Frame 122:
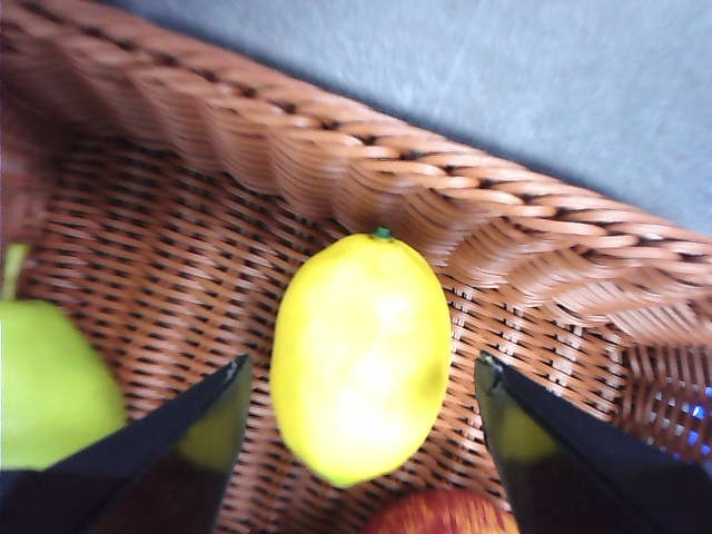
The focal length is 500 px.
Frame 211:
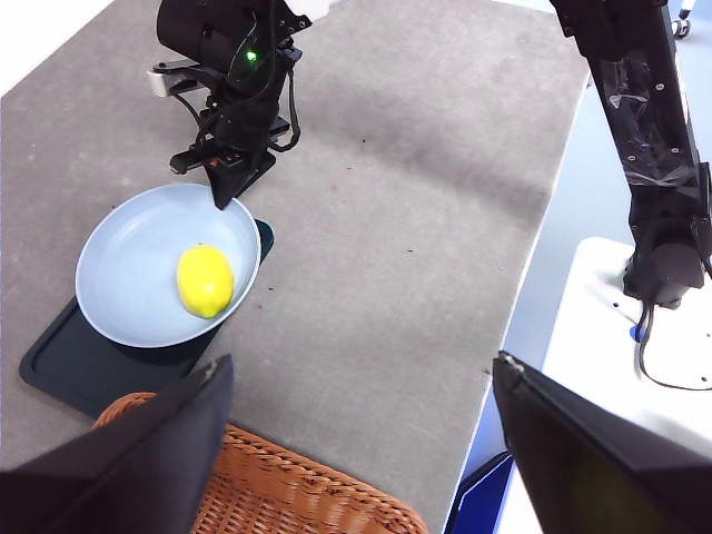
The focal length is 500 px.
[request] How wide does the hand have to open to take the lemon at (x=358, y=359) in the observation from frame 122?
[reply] Roughly 54 mm
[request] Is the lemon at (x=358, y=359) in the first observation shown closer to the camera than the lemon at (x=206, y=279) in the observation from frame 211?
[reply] Yep
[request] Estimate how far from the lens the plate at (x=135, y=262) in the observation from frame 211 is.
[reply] Roughly 586 mm
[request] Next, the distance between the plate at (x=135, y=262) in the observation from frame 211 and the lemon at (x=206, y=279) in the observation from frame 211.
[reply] Roughly 133 mm
